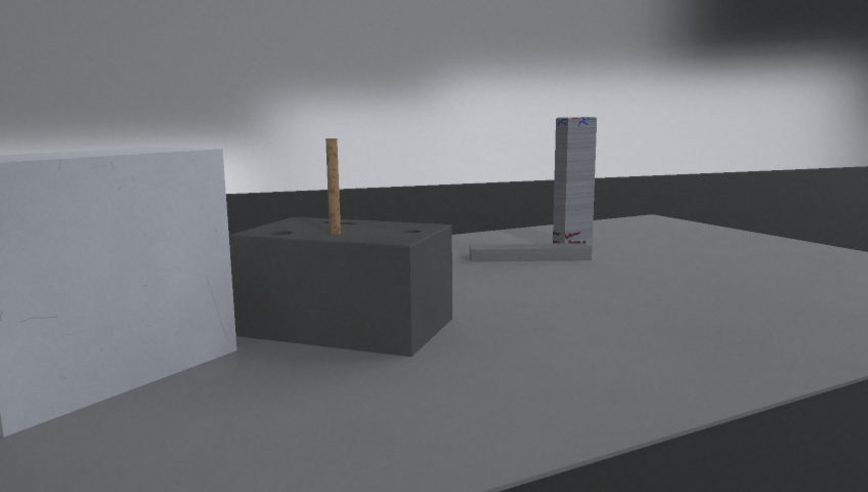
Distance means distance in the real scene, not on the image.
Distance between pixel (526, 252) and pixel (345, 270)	18.3 cm
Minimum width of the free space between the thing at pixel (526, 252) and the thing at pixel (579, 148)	1.0 cm
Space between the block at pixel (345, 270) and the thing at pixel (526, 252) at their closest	11.5 cm
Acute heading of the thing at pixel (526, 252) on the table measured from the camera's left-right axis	1°
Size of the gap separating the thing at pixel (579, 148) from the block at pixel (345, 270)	16.4 cm
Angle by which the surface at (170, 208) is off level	90°
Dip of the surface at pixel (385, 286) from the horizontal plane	90°
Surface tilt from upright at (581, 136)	0°
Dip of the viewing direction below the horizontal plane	11°
